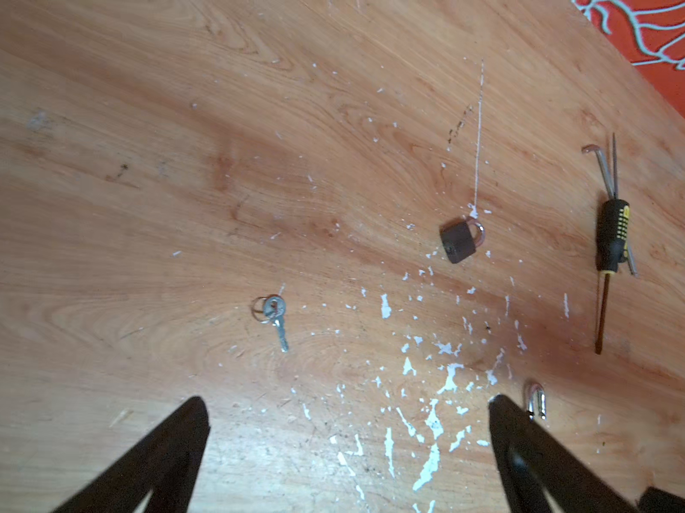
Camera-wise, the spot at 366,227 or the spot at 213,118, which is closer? The spot at 213,118.
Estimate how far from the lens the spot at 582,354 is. 14.0 inches.
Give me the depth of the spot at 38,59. 6.9 inches.
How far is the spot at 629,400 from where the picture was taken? 15.2 inches.
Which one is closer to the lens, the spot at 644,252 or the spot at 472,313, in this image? The spot at 472,313.
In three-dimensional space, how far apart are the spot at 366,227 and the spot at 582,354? 12.8 inches.
